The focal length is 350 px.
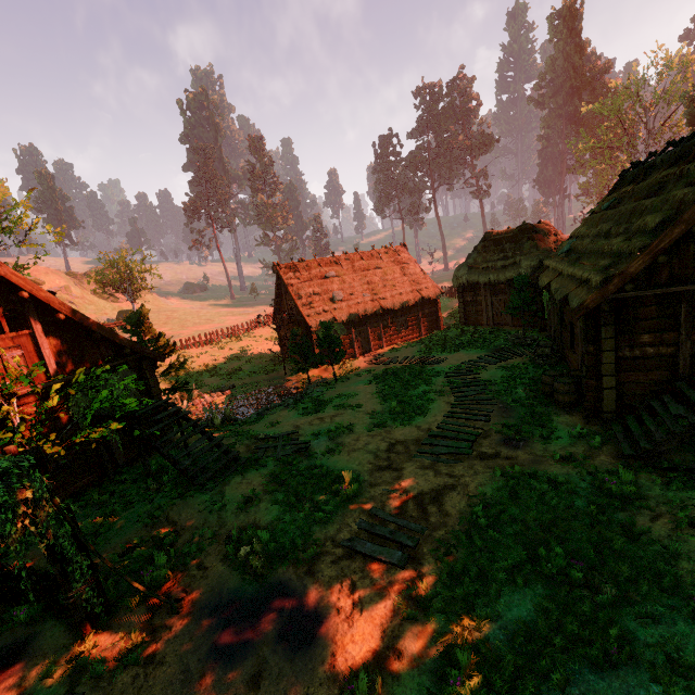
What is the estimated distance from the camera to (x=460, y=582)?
5.88m

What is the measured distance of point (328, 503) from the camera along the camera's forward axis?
8.37 m

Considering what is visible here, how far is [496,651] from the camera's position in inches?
192

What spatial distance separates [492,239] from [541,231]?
2.96 m

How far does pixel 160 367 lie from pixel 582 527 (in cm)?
2894

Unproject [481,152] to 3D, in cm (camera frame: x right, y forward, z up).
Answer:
(2562, 6638, 3723)

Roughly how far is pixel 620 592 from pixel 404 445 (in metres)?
6.14

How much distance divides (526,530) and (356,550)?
3.31m

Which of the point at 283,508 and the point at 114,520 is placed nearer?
the point at 283,508

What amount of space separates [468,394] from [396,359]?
346 inches

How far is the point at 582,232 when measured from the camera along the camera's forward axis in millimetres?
16469

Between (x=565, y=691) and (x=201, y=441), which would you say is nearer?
(x=565, y=691)

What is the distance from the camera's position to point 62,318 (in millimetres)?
11055

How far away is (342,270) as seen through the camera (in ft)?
92.9

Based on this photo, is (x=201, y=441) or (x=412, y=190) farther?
(x=412, y=190)

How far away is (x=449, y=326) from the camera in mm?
27188

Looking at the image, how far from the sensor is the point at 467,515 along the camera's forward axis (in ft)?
24.1

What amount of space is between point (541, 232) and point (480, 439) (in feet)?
58.4

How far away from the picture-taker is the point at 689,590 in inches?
200

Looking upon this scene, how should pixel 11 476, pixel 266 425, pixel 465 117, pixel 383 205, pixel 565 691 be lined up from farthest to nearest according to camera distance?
pixel 383 205, pixel 465 117, pixel 266 425, pixel 11 476, pixel 565 691

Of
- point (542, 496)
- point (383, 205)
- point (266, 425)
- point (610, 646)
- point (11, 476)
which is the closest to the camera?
point (610, 646)

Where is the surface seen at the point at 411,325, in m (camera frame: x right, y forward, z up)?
(5.28, 28.91, 1.85)

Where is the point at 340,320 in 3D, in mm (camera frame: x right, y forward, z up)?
(-515, 25344, 1940)
